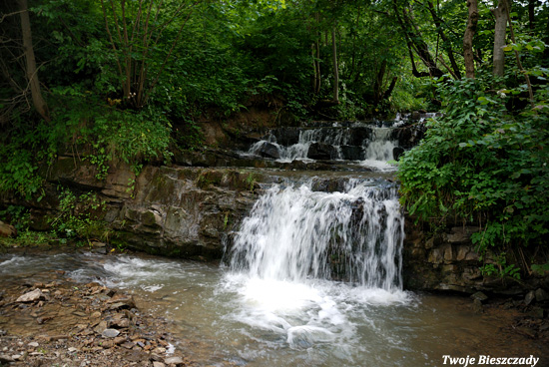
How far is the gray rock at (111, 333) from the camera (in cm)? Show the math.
Edges: (101, 333), (119, 333)
Physical span ≈ 20.2 cm
Span in the image = 119 - 101 = 18 px
Focal length ≈ 320 px
Distance from the camera = focal length * physical span / span in the image = 320 * 20.2 / 18 = 359.1 cm
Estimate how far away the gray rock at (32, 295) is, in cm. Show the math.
Edges: (15, 301), (44, 295)
Physical span ≈ 38.0 cm
Span in the image = sqrt((44 - 15)^2 + (301 - 295)^2) = 30 px
Distance from the camera = focal length * physical span / span in the image = 320 * 38.0 / 30 = 405.3 cm
